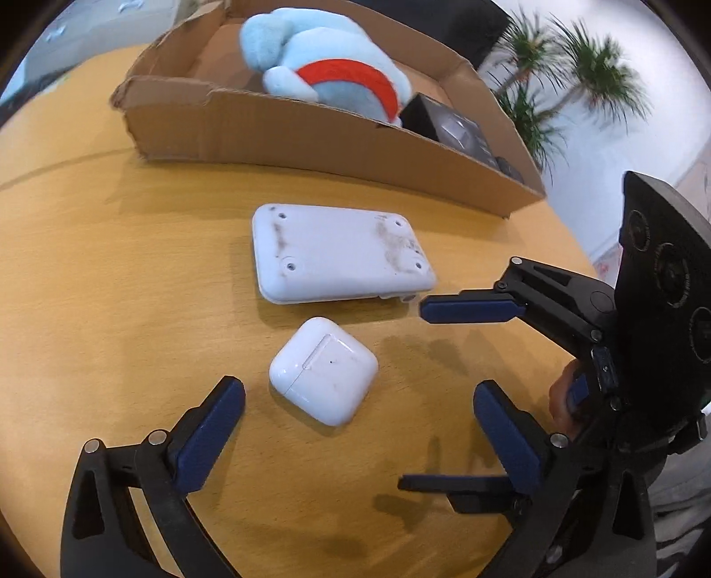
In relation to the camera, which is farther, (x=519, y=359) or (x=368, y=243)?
(x=519, y=359)

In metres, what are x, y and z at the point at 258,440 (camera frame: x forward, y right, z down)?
(0.102, -0.043, 0.066)

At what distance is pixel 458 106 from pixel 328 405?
50.1cm

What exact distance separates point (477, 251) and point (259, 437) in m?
0.24

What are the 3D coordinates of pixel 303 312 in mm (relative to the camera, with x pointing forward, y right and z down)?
(140, -27, 12)

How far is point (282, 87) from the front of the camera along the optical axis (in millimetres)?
139

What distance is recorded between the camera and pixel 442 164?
20.8 centimetres

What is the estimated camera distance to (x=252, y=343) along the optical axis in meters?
0.12

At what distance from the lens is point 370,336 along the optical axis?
0.15 m

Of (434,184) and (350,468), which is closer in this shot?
(350,468)

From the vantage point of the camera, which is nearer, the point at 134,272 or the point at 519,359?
the point at 134,272

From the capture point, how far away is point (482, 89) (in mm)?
338

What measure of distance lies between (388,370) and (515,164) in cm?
34.3

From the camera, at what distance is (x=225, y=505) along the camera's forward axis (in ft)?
0.26

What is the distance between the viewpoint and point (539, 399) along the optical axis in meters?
0.19

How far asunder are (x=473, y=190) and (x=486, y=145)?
0.07m

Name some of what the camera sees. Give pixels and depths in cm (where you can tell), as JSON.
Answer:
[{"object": "black box", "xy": [449, 124], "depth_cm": 22.9}, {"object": "wooden table", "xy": [111, 289]}, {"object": "blue plush toy", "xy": [329, 71], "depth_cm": 14.7}, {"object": "cardboard box", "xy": [311, 133], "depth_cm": 16.5}, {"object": "white earbud case", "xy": [323, 369]}]

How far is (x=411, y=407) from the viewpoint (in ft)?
0.46
